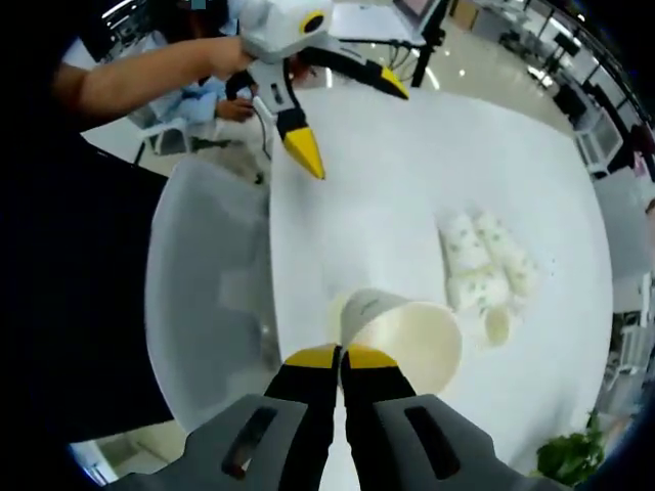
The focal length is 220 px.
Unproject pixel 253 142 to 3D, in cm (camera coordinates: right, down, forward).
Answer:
(-33.7, -42.0, 73.9)

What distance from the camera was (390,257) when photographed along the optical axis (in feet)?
1.090

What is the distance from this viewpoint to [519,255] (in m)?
0.271

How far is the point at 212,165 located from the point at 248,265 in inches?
6.70

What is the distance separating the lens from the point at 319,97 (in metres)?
0.408

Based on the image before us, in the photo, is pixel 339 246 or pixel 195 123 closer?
pixel 339 246

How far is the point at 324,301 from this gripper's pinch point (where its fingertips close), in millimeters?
196

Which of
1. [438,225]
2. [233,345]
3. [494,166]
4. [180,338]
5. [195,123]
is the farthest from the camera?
[195,123]

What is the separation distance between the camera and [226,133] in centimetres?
66.2

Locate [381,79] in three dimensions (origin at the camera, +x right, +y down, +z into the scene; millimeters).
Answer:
(49, -193, 189)

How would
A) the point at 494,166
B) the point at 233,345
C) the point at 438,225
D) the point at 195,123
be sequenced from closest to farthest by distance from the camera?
the point at 233,345, the point at 438,225, the point at 494,166, the point at 195,123

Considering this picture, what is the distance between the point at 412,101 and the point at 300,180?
1.103 ft

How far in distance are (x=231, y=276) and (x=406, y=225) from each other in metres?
0.292

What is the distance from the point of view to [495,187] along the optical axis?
359mm

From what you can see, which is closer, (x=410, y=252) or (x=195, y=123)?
(x=410, y=252)

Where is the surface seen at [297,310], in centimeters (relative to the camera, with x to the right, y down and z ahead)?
(-6.3, 9.4, 31.8)

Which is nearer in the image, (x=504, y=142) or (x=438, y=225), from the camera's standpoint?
(x=438, y=225)

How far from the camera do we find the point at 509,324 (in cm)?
24.1

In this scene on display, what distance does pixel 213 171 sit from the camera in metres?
0.254

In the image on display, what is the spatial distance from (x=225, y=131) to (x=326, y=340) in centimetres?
79.1

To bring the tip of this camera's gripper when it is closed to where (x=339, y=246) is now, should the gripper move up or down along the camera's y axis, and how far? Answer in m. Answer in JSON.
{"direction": "up", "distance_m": 0.059}

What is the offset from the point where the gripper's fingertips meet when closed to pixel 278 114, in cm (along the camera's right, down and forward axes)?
(-6.2, -17.0, 2.7)

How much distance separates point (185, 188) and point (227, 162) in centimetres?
116.8

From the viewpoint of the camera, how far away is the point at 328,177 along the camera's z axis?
361mm

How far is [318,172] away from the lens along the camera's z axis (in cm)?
17.3

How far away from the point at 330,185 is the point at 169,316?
31.9 centimetres

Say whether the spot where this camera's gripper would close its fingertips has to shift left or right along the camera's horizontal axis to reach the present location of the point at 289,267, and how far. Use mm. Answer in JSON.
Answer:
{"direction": "left", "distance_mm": 88}
